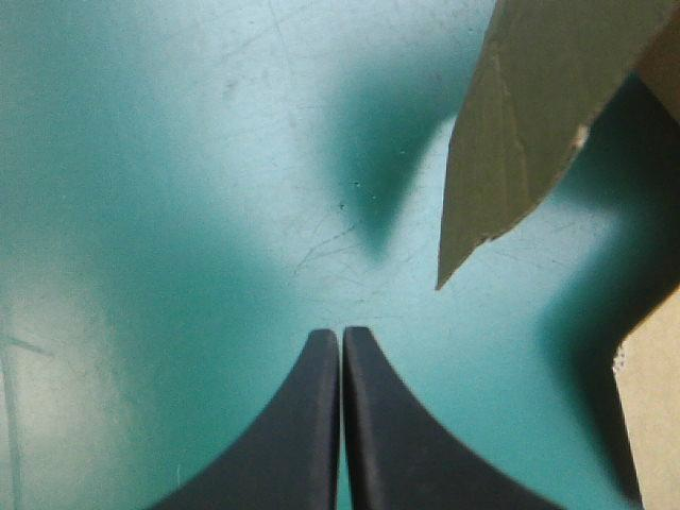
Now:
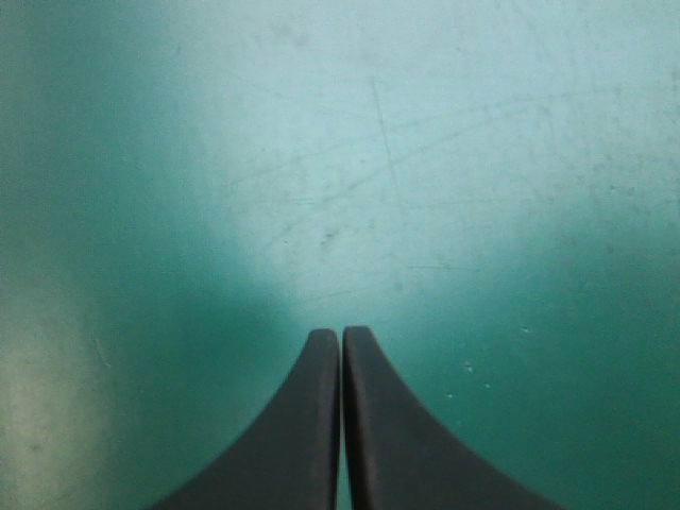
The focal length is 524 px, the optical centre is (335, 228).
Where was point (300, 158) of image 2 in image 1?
[198, 24]
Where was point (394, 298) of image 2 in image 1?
[290, 132]
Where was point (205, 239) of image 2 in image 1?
[128, 94]
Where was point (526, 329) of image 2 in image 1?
[403, 151]
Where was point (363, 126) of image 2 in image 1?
out of view
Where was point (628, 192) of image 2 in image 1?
[484, 32]
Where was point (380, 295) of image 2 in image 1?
[279, 131]
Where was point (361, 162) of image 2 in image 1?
[251, 23]
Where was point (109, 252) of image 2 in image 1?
[52, 109]
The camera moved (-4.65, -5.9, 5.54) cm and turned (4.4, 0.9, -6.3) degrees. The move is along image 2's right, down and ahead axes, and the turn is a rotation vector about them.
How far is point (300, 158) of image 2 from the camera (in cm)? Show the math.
In image 1: (198, 24)
Lens distortion: small
Corrected for the turn = (198, 24) rotated by (-4.4, -0.9, 6.3) degrees = (214, 55)
Shift in y = 55 - 158 = -103 px
Pixels from centre = 55 - 228 = -173 px
Depth = (focal length * move down - pixels from centre * move ahead) / shift = (524 * (-5.9) - (-173) * 5.54) / (-103) = (-3091.6 - (-958.42)) / (-103) = -2133.18 / (-103) = 20.7 cm
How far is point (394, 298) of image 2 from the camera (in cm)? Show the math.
In image 1: (290, 132)
Lens distortion: small
Corrected for the turn = (290, 132) rotated by (-4.4, -0.9, 6.3) degrees = (291, 168)
Shift in y = 168 - 298 = -130 px
Pixels from centre = 168 - 228 = -60 px
Depth = (focal length * move down - pixels from centre * move ahead) / shift = (524 * (-5.9) - (-60) * 5.54) / (-130) = (-3091.6 - (-332.4)) / (-130) = -2759.2 / (-130) = 21.2 cm
